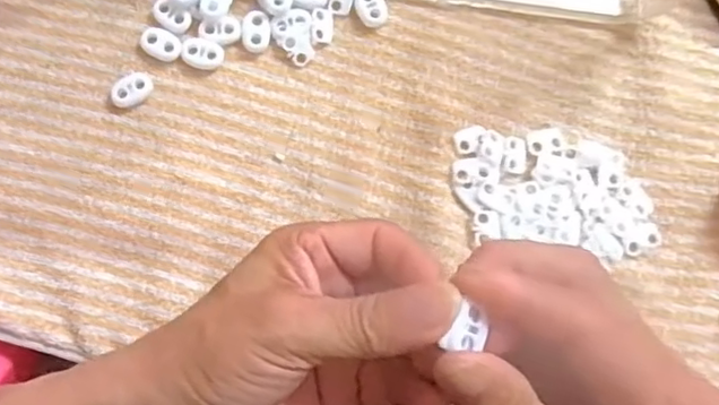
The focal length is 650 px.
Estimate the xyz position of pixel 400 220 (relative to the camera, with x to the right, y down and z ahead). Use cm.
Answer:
(1.9, 0.8, 33.6)

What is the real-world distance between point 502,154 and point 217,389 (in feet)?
0.622

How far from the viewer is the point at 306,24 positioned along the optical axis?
13.21 inches

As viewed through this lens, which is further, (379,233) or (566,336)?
(379,233)

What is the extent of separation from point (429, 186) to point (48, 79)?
0.206 metres

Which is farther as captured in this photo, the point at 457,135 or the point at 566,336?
the point at 457,135

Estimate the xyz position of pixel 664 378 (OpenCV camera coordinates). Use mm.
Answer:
(90, 52, 222)

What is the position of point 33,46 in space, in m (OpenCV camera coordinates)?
(-0.173, -0.082, 0.315)

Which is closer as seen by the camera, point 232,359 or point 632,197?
point 232,359

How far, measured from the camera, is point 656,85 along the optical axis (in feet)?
1.182

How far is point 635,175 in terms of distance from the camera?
361mm

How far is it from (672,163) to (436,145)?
12.0 centimetres

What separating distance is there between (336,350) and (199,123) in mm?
151

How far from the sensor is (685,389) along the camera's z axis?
22.4 cm

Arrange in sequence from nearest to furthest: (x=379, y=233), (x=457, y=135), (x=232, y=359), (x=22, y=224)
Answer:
(x=232, y=359)
(x=379, y=233)
(x=22, y=224)
(x=457, y=135)

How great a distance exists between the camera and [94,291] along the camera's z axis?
30.6 cm

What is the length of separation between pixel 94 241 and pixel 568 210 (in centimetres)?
23.7

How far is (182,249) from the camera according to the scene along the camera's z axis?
315 mm

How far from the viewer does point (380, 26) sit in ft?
1.129

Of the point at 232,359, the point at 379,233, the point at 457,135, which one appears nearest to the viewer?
the point at 232,359

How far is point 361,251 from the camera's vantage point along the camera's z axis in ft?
0.864

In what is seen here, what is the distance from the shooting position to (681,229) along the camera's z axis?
35.8 cm
